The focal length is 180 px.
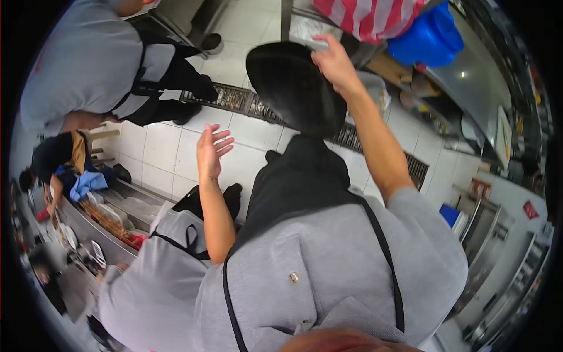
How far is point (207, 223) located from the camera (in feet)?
1.290

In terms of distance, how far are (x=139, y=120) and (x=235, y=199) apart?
854 mm

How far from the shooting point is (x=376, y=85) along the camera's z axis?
0.765 meters

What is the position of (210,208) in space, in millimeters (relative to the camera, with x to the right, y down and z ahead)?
(-173, 66, 390)

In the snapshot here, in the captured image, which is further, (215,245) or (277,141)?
(277,141)

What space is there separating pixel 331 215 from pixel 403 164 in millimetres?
201

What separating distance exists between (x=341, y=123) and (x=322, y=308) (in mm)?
470

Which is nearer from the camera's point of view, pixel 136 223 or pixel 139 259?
pixel 139 259

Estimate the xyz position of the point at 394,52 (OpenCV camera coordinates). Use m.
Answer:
(0.353, -0.414, 0.387)

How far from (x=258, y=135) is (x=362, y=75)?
2.965 ft

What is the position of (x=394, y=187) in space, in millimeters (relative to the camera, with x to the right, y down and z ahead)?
(215, 13, 307)

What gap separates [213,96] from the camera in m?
1.218

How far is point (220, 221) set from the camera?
0.399 meters

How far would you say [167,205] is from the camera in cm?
98.4

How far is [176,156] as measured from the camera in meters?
1.317

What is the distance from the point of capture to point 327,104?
495mm

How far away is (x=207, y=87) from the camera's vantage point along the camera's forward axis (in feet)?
3.877

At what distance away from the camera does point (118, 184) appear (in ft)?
4.059

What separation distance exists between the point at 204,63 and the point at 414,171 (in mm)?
2122

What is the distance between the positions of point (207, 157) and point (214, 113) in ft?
3.456
